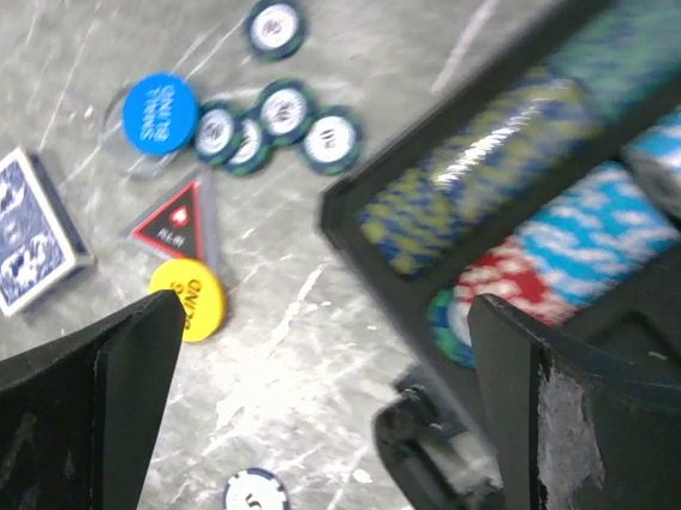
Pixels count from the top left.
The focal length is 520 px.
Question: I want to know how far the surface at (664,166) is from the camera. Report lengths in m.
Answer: I'd say 0.195 m.

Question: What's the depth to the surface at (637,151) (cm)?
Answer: Its depth is about 20.6 cm.

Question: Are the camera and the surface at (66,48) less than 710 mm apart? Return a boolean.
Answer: True

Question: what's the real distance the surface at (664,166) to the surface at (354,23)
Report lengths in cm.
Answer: The distance is about 18.4 cm.

